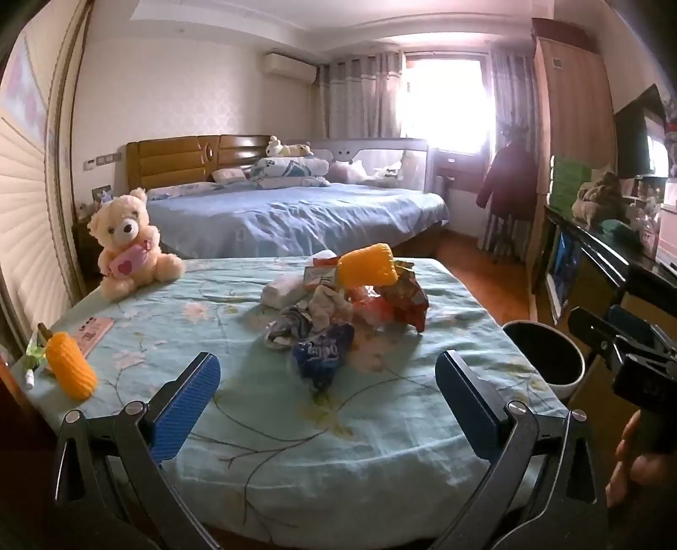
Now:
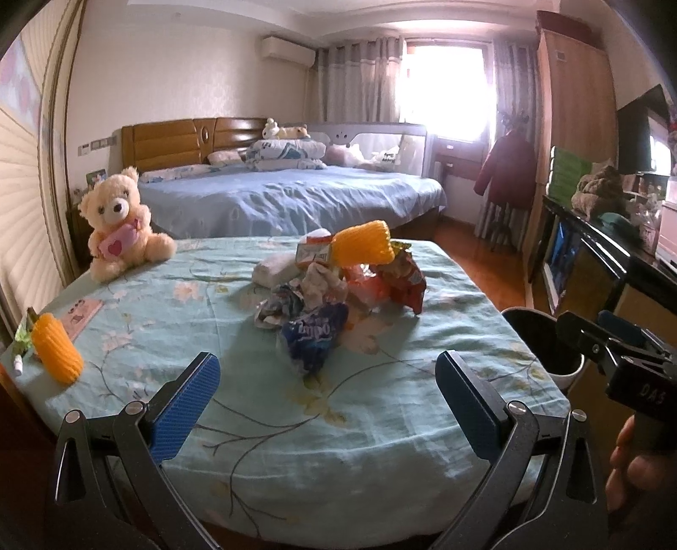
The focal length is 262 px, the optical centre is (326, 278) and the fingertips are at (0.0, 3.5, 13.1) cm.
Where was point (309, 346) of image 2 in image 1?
[318, 365]
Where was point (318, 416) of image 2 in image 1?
[327, 430]
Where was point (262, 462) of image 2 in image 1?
[275, 473]
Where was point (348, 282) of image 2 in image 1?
[354, 303]
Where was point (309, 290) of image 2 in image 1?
[316, 311]
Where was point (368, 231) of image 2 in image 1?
[372, 254]
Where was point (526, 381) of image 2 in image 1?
[525, 393]
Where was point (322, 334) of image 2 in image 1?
[330, 354]
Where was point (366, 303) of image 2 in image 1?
[371, 323]
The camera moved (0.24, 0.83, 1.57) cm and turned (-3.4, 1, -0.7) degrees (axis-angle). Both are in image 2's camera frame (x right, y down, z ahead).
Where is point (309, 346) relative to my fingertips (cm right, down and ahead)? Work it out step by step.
Same point in image 1: (318, 365)
Lens distortion: small
With the camera's turn undone = (318, 365) rotated by (3.4, -1, 0.7) degrees = (313, 348)
Parallax in x = 313 − 309 = 4 px, too small to triangulate
Estimated depth ≈ 23.4 cm
Right of the camera = (x − centre x) × depth ÷ focal length = (309 − 326) × 23.4 ÷ 262 = -1.5 cm
Down from the camera = (y − centre y) × depth ÷ focal length = (346 − 278) × 23.4 ÷ 262 = 6.1 cm
Offset = (right, down, depth) − fingertips = (-1.5, 6.1, 23.4) − (0.0, 3.5, 13.1) = (-1.5, 2.6, 10.3) cm
Would closing now pinch that exact spot? no
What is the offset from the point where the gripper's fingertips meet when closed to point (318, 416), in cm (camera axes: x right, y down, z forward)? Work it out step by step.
Same point in image 1: (327, 430)
Lens distortion: too large to triangulate
Estimated depth ≈ 20.4 cm
Right of the camera ≈ -0.6 cm
Down from the camera ≈ 12.0 cm
Offset = (right, down, depth) − fingertips = (-0.6, 12.0, 20.4) − (0.0, 3.5, 13.1) = (-0.6, 8.5, 7.3) cm
Would closing now pinch that exact spot? no
